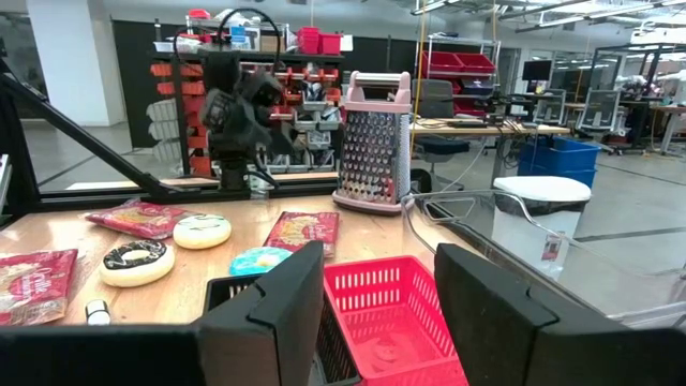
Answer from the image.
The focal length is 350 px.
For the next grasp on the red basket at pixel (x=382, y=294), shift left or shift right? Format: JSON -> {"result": "right"}
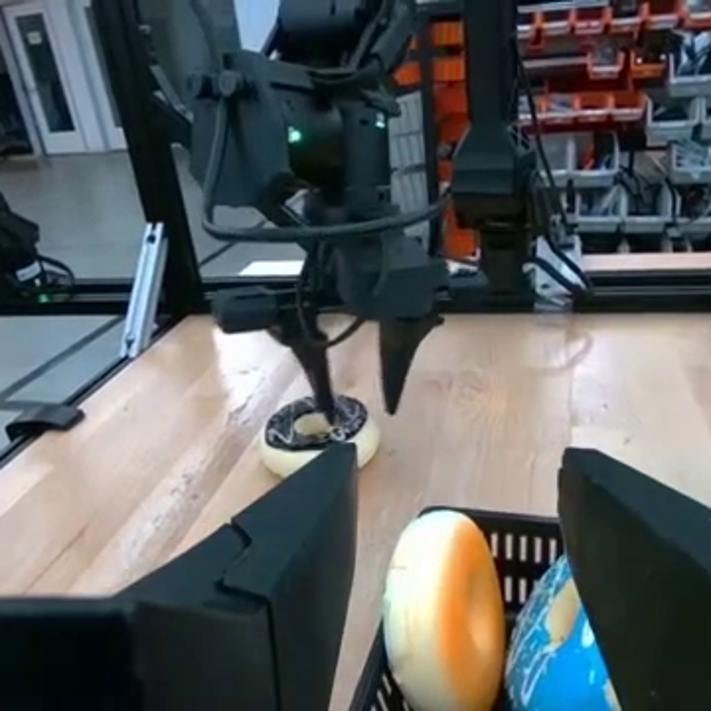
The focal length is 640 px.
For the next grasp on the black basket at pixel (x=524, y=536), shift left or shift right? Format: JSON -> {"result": "right"}
